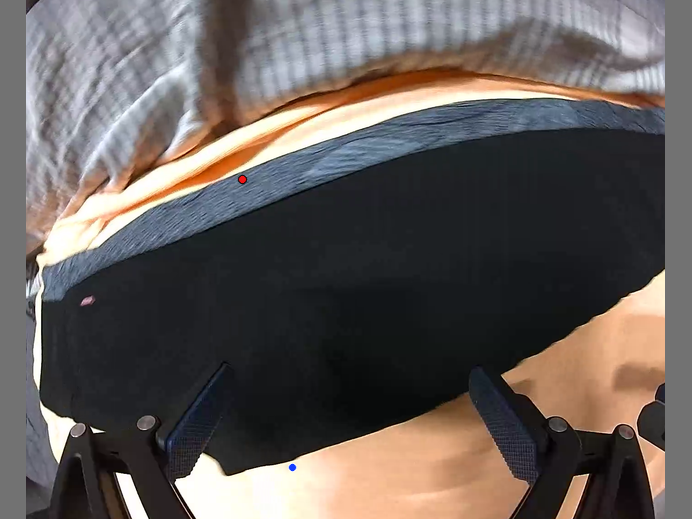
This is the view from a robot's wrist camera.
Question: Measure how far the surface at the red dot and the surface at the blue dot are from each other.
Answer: 7.7 inches

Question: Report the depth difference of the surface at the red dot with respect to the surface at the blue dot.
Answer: 2.3 inches

